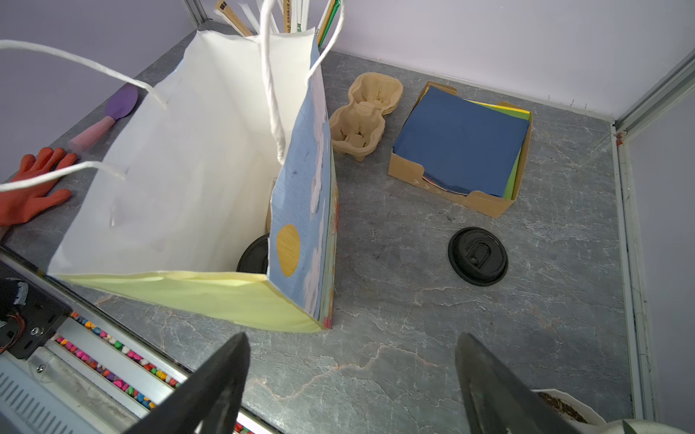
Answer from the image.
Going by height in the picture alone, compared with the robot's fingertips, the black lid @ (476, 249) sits higher.
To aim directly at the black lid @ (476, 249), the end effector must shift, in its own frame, down.
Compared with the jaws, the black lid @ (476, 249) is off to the right.
